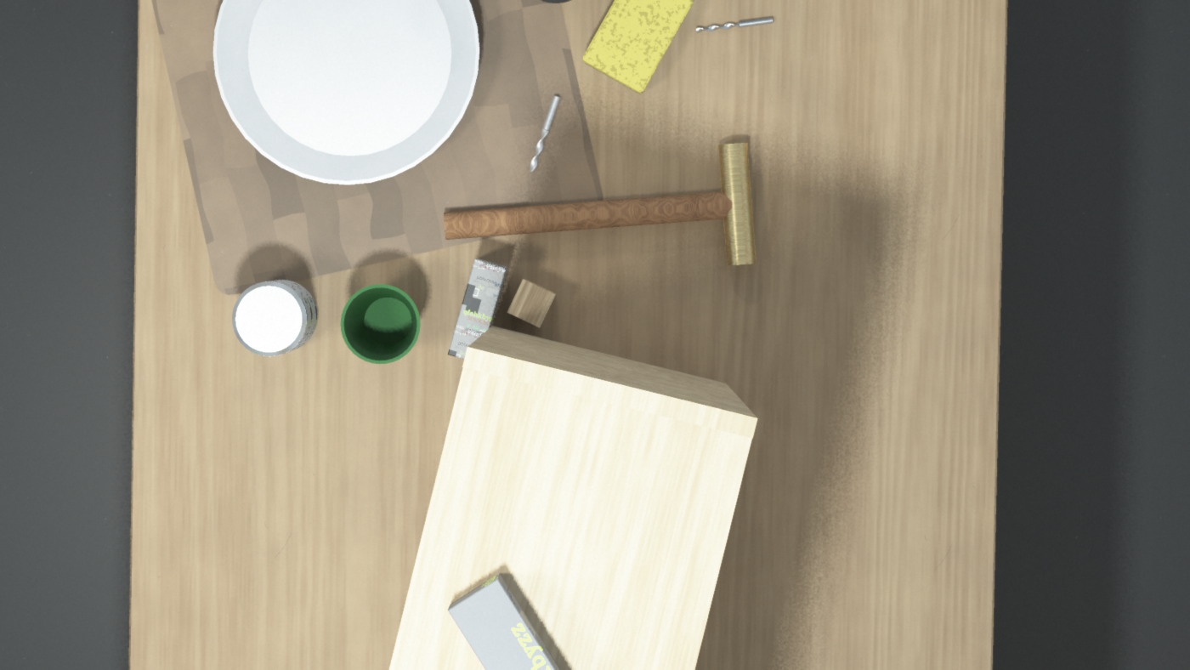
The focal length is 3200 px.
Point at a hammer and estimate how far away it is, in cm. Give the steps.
Location: (632, 212)
Endpoints: (445, 225), (751, 203)
Size in the image = sqrt((751 - 445)^2 + (225 - 203)^2) = 307 px
Real size: about 28.0 cm
Depth = focal length * real size / size in the image = 3200 * 28.0 / 307 = 291.9 cm
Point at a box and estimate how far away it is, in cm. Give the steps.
Location: (478, 304)
Endpoints: (464, 358), (491, 261)
Size in the image = sqrt((491 - 464)^2 + (358 - 261)^2) = 101 px
Real size: about 9.0 cm
Depth = focal length * real size / size in the image = 3200 * 9.0 / 101 = 285.1 cm
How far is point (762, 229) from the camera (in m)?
2.937
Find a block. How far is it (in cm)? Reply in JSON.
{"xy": [531, 303], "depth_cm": 289.7}
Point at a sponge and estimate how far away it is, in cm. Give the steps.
Location: (635, 39)
Endpoints: (606, 14), (667, 48)
Size in the image = sqrt((667 - 606)^2 + (48 - 14)^2) = 70 px
Real size: about 6.3 cm
Depth = focal length * real size / size in the image = 3200 * 6.3 / 70 = 288.0 cm
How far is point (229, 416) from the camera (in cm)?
294.2
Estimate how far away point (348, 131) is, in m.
2.929
